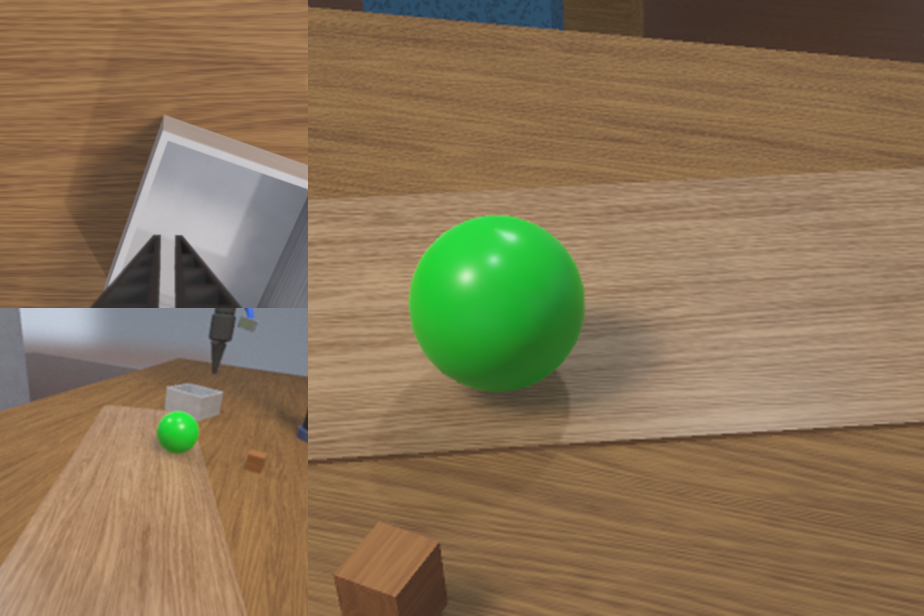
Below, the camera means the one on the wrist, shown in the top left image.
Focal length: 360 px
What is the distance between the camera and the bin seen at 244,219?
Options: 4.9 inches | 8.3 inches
8.3 inches
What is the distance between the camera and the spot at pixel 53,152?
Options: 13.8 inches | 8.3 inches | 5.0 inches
8.3 inches
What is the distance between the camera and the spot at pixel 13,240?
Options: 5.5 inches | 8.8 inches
8.8 inches
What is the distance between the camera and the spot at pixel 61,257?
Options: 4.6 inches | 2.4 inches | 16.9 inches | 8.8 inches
8.8 inches
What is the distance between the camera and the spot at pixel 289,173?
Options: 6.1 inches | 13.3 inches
6.1 inches
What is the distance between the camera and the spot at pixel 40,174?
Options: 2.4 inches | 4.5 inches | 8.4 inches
8.4 inches
